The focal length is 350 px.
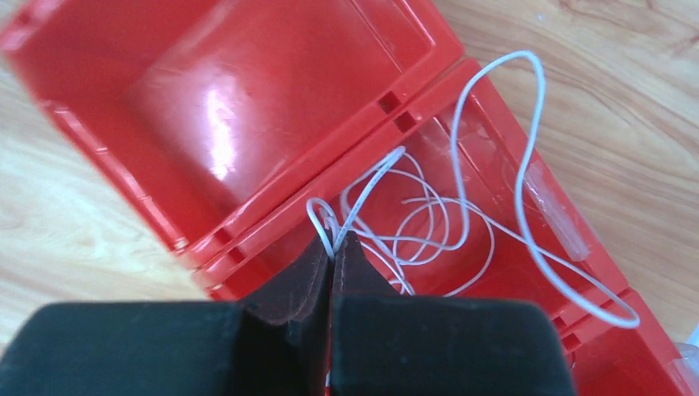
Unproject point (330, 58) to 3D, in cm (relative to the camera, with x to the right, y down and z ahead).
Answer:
(-0.9, -8.0, 20.7)

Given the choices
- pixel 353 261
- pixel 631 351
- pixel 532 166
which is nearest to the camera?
pixel 353 261

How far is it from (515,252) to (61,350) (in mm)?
214

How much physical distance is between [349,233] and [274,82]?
11.9 cm

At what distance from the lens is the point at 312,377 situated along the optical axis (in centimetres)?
7.3

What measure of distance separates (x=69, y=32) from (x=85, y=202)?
0.409ft

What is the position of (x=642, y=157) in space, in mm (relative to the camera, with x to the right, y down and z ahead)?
(181, -24, 214)

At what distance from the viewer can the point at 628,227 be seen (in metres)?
0.223

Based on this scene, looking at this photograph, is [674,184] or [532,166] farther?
[674,184]

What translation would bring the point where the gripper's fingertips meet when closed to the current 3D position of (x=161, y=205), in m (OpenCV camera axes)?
(-0.092, -0.013, 0.038)

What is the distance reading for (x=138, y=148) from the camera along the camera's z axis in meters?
0.201

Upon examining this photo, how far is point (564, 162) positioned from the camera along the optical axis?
216 millimetres

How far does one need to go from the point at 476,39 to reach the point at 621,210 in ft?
0.463

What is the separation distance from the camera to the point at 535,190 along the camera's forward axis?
0.455 ft

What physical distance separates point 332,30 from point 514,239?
163 millimetres

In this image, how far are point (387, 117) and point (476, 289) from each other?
13.2 cm

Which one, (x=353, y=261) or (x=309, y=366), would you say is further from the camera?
(x=353, y=261)

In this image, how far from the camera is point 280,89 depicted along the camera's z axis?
8.32 inches

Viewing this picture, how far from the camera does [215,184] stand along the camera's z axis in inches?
8.84

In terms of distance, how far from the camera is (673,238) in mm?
223

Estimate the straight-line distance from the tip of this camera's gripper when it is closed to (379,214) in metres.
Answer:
0.079

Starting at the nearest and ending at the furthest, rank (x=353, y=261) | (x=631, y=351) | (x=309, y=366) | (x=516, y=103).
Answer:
(x=309, y=366) < (x=353, y=261) < (x=631, y=351) < (x=516, y=103)

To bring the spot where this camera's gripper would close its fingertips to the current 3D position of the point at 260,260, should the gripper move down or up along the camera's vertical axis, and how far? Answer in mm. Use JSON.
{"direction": "down", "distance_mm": 24}

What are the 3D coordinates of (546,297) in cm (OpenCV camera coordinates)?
(9.1, 4.6, 16.0)

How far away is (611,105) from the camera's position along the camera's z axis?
208 mm

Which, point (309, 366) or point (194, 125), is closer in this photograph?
point (309, 366)

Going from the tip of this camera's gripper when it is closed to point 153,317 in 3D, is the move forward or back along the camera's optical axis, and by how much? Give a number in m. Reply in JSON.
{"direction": "back", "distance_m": 0.116}
